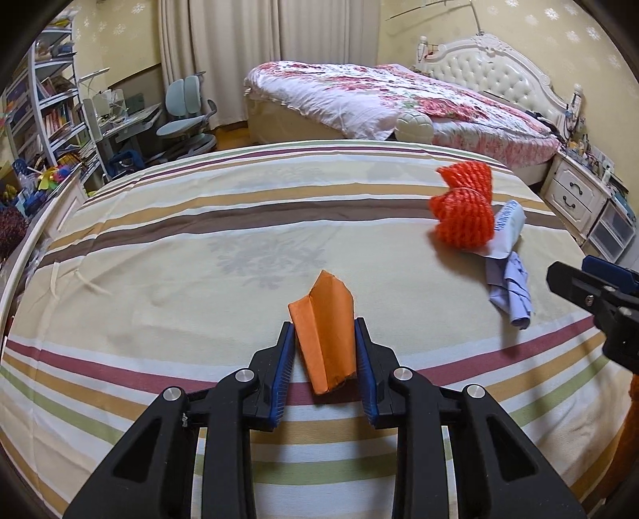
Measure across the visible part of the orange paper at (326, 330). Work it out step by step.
Physical size ≈ 2.7 cm
Opposite edges: (298, 339), (353, 322)
Apparent size = √((353 - 298)² + (339 - 322)²) = 58 px
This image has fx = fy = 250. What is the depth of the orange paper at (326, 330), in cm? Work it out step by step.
Distance from the camera = focal length · physical size / apparent size = 250 · 2.7 / 58 = 11.6 cm
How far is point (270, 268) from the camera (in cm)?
16.0
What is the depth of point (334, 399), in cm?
10.5
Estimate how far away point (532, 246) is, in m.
0.18
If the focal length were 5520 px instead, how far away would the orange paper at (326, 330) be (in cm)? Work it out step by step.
Distance from the camera = focal length · physical size / apparent size = 5520 · 2.7 / 58 = 257.0 cm
